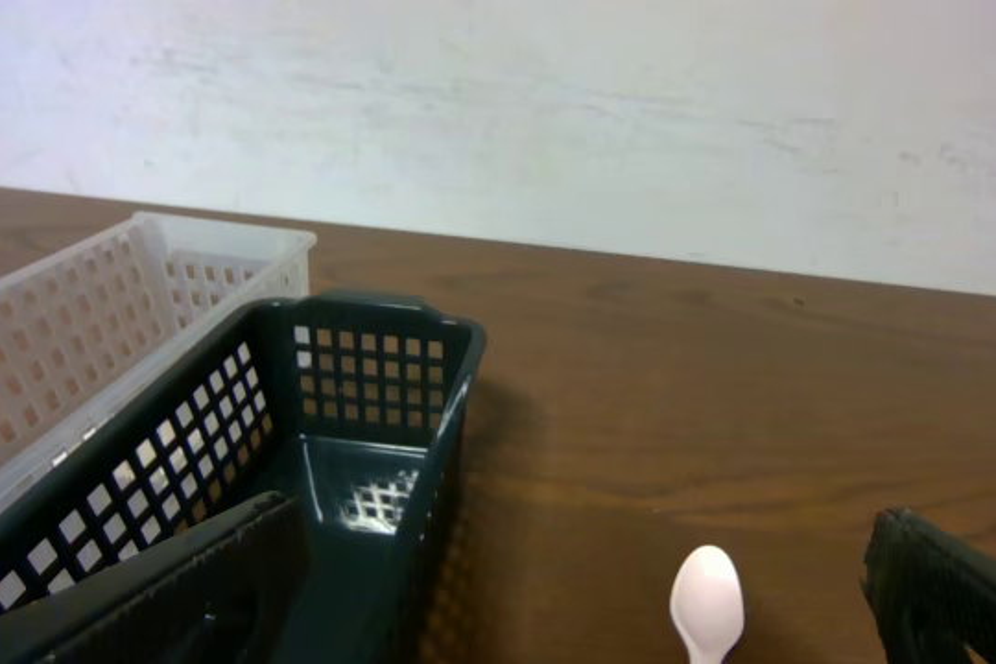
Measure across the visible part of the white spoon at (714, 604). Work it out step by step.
True size ≈ 3.4 cm
Opposite edges: (670, 604), (742, 604)
Size in pixels = 742 - 670 = 72 px
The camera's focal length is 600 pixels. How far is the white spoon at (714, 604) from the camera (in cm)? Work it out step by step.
Distance from the camera = focal length * true size / size in pixels = 600 * 3.4 / 72 = 28.3 cm
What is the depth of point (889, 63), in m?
0.516
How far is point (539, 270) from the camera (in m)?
0.576
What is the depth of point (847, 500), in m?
0.346
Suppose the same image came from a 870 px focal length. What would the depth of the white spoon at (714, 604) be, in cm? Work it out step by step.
Distance from the camera = focal length * true size / size in pixels = 870 * 3.4 / 72 = 41.1 cm
